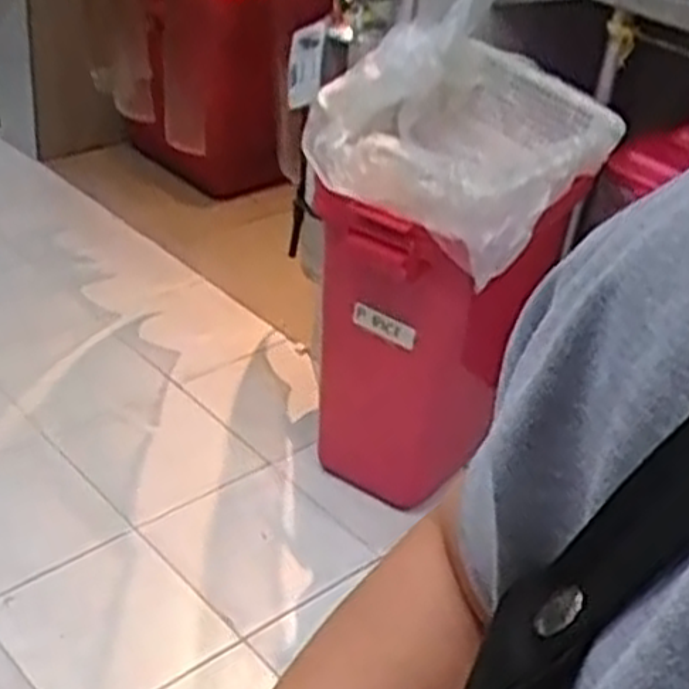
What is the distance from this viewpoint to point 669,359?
23.4 cm

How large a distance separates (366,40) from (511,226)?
1.413 ft

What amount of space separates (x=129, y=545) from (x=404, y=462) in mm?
518

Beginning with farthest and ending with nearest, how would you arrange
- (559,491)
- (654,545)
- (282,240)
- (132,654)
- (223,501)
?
(282,240) → (223,501) → (132,654) → (559,491) → (654,545)

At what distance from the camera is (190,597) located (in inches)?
68.60

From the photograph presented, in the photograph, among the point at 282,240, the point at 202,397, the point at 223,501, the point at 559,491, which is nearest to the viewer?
the point at 559,491

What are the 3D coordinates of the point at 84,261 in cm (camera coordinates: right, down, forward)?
(-67.9, -21.7, 266.9)

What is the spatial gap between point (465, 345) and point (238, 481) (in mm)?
554

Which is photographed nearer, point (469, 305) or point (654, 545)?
point (654, 545)

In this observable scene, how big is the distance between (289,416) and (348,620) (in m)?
1.814

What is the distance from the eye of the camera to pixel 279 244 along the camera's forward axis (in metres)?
2.379

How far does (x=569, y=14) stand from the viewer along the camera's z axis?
1720mm

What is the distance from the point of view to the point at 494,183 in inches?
59.76

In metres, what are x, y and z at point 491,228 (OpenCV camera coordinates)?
(0.203, -0.160, 1.454)

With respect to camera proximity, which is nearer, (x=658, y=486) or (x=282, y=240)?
(x=658, y=486)

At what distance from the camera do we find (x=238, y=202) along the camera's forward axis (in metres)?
2.538

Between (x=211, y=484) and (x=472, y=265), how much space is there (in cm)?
77.3

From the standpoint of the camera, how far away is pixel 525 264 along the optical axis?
1.510m

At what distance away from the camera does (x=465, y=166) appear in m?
1.512

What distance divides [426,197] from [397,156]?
7.6 centimetres

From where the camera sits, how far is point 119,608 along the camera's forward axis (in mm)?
1665

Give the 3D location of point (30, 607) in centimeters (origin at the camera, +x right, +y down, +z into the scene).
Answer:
(-51.1, 42.8, 163.1)

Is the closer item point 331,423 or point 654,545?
point 654,545
